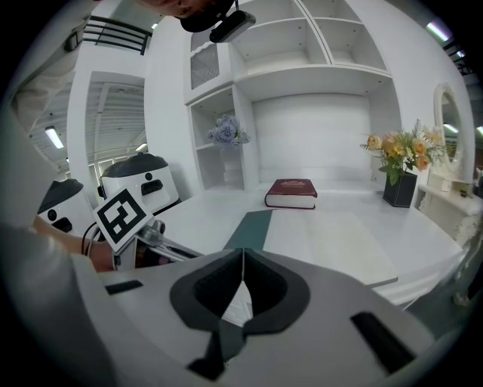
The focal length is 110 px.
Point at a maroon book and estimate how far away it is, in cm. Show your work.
Location: (297, 193)
Edge pixels: (267, 194), (316, 194)
Size in pixels = 316 - 267 = 49 px
Physical size ~ 14.8 cm
Distance from the camera = focal length * physical size / size in pixels = 110 * 14.8 / 49 = 33.2 cm
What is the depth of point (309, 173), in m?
0.585
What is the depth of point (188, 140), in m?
0.833
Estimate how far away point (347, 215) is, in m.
0.237
